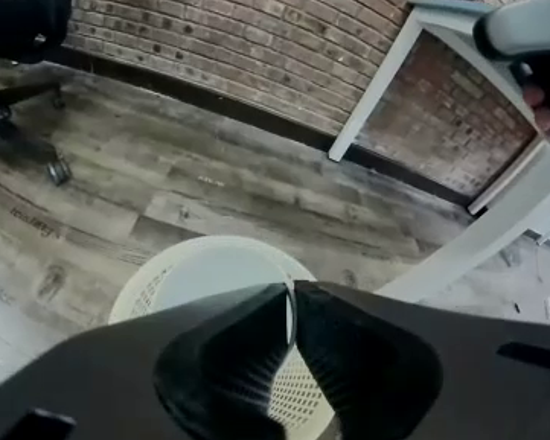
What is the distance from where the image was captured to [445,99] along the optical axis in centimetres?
78.6

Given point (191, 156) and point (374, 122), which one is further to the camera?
point (374, 122)

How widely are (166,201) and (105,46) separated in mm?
812

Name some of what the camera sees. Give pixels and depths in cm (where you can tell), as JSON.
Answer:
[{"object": "bin", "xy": [195, 270]}, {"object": "white table", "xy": [451, 28], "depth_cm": 36.3}]

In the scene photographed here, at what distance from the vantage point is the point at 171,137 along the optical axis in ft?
2.44

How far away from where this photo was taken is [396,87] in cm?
77.9

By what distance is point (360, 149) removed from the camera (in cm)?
102.6

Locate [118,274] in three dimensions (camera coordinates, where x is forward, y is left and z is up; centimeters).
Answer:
(46.1, 33.9, -13.1)

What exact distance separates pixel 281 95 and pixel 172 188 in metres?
0.58

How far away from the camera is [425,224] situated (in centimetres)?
101.3

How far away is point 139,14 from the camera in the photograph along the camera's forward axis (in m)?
0.60

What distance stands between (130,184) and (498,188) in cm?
191.9

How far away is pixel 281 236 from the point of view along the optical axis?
683 mm

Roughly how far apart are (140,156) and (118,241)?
0.30 m

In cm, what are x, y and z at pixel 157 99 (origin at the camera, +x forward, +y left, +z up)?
(83.7, 51.3, 49.3)

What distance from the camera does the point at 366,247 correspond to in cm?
78.1

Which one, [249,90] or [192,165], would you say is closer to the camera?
[192,165]

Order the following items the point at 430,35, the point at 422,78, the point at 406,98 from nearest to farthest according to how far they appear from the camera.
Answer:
the point at 430,35
the point at 422,78
the point at 406,98
